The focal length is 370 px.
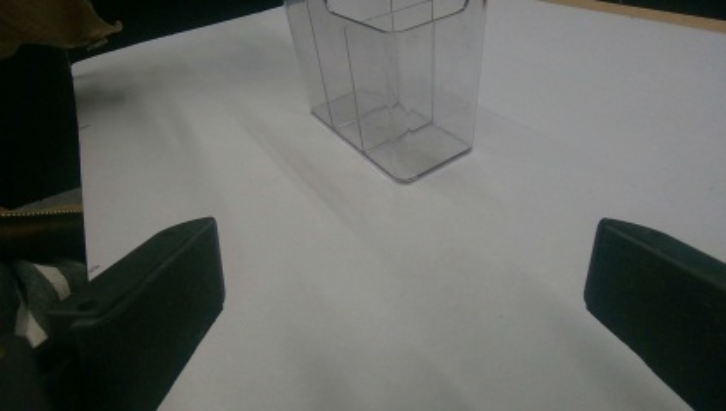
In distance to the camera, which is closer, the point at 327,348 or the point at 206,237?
the point at 206,237

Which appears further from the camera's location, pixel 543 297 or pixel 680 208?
pixel 680 208

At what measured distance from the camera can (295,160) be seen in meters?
0.25

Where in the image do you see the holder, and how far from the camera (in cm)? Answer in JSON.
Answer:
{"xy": [389, 84], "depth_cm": 17.8}

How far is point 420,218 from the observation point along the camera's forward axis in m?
0.20

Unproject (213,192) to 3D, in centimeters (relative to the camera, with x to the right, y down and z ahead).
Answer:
(-9.3, -0.8, 23.3)

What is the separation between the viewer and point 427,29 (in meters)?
0.17

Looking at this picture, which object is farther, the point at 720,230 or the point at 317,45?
the point at 317,45

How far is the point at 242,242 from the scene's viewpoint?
0.20 meters

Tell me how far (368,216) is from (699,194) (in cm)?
17.2

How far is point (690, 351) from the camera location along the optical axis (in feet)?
0.22

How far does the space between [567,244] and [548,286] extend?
0.03m

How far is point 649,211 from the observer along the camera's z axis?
18.6 cm

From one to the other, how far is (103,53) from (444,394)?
0.56m

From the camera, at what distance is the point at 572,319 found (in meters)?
0.15

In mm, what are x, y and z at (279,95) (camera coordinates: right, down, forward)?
(-73, -98, 330)

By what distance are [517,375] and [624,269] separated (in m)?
0.07

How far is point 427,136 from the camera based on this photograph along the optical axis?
20.7 centimetres
